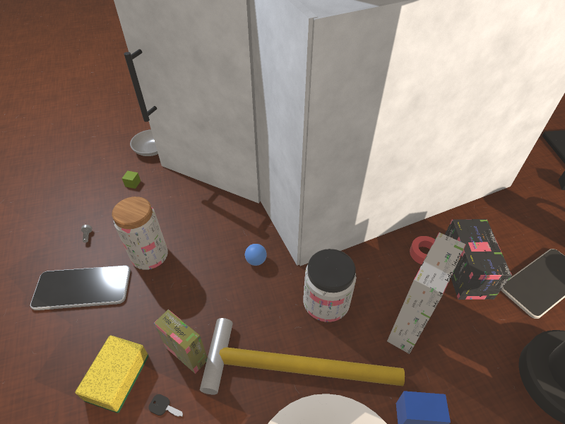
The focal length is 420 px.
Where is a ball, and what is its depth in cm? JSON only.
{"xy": [256, 254], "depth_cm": 74.0}
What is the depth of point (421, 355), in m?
0.656
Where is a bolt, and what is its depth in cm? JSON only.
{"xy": [86, 232], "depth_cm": 80.3}
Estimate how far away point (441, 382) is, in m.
0.628
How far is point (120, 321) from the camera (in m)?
0.694
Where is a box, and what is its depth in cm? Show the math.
Pixel: (477, 261)
Edges: (473, 219), (484, 298)
Apparent size = √((484 − 473)² + (298 − 219)²) = 80 px
Actual size ≈ 13.7 cm
Depth = focal length × actual size ÷ apparent size = 420 × 13.7 ÷ 80 = 71.9 cm
